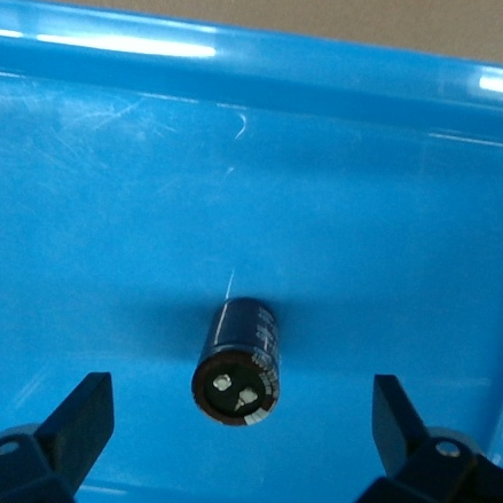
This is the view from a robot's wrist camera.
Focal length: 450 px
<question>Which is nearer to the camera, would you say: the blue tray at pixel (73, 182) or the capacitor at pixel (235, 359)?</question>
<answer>the capacitor</answer>
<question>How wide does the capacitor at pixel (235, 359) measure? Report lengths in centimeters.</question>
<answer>2.7 cm</answer>
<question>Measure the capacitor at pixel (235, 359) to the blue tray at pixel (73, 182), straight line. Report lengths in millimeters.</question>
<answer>97 mm</answer>
